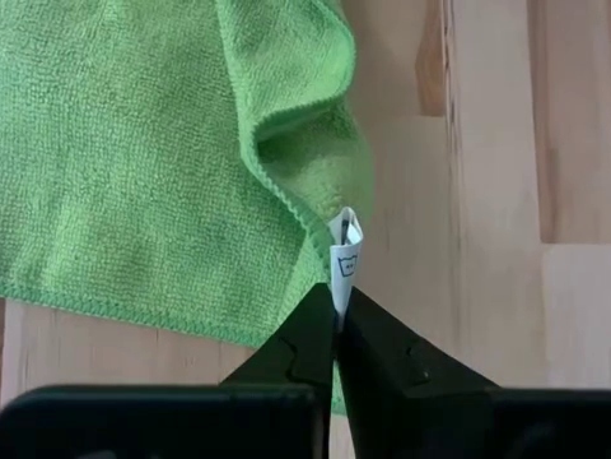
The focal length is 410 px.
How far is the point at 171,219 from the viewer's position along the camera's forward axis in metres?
0.156

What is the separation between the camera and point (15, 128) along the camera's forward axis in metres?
0.152

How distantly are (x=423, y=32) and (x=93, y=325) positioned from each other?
0.181 m

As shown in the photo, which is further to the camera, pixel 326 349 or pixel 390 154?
pixel 390 154

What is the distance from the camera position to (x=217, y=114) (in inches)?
6.51

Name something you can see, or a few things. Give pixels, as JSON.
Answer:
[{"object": "small white care label", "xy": [344, 259]}]

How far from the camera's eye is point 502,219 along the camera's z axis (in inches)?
7.10

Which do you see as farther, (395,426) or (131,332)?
(131,332)

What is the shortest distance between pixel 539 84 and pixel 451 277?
0.100 m

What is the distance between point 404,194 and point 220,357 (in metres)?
0.099

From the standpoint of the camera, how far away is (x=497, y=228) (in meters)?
0.180

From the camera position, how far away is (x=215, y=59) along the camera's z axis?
0.168 meters

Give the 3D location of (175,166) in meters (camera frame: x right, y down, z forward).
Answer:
(-0.050, -0.024, 0.158)

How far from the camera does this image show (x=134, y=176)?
0.155 meters

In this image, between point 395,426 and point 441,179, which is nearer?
point 395,426

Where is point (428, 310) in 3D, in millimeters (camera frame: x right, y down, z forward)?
(51, 34, 171)

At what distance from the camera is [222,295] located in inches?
6.21

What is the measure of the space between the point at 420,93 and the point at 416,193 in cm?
4.4
